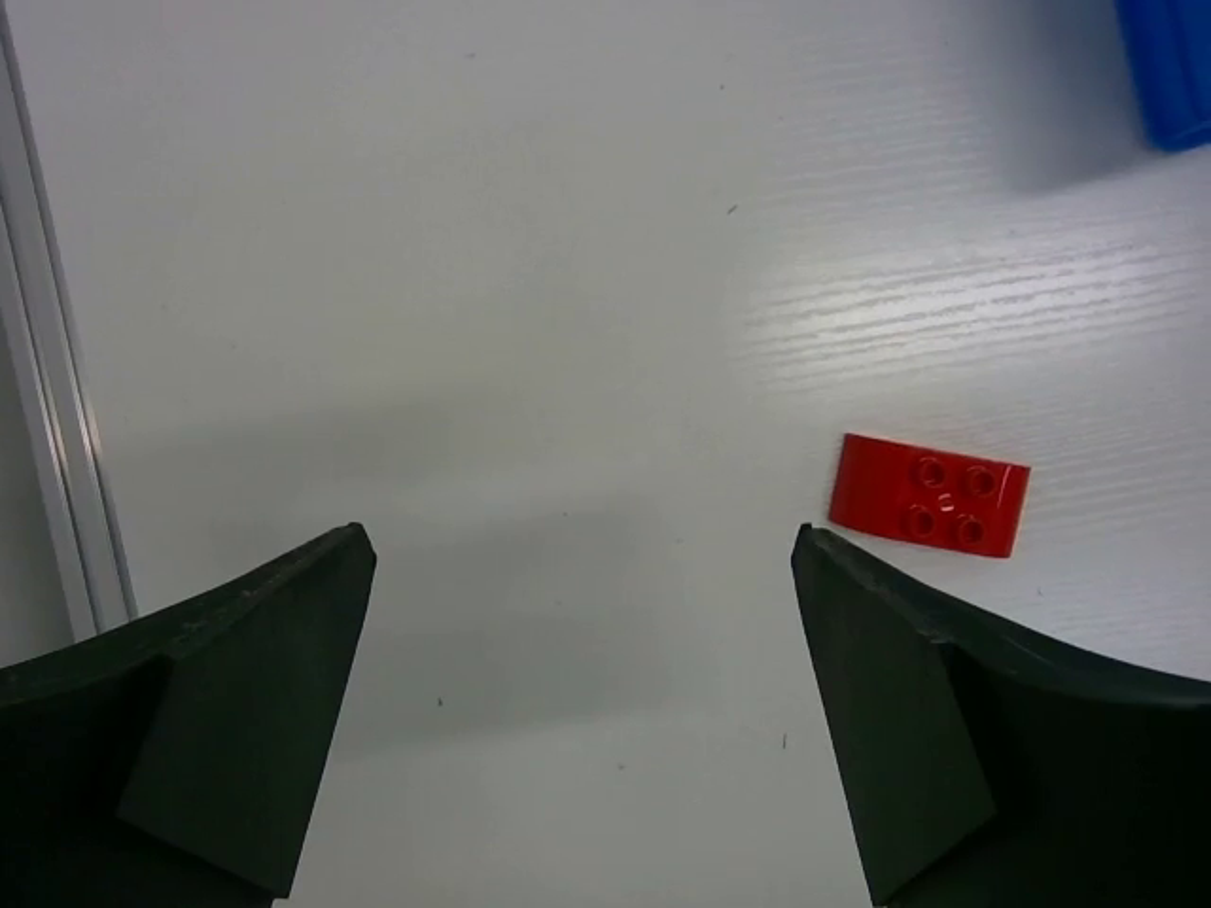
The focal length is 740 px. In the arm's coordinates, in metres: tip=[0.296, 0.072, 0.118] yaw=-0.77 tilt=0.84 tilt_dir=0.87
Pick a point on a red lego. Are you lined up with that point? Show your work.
Red lego: pixel (905, 492)
Going straight down, the gripper lands at: (616, 498)
Error right in the image ~ 0.097 m
Error up in the image ~ 0.002 m
Image right, in the arm's axes = (cos(yaw), sin(yaw)) = (cos(-0.77), sin(-0.77)) = (0.718, -0.696)
Image up, in the arm's axes = (-sin(yaw), cos(yaw)) = (0.696, 0.718)
Move = error right * image right + error up * image up = 0.097 * (0.718, -0.696) + 0.002 * (0.696, 0.718) = (0.071, -0.066) m
New position = tip + move = (0.296, 0.072) + (0.071, -0.066) = (0.367, 0.006) m
Distance to move = sqrt(0.071**2 + (-0.066)**2) = 0.097 m
Lined up (within 0.02 m)? 0.097 >= 0.02, so no
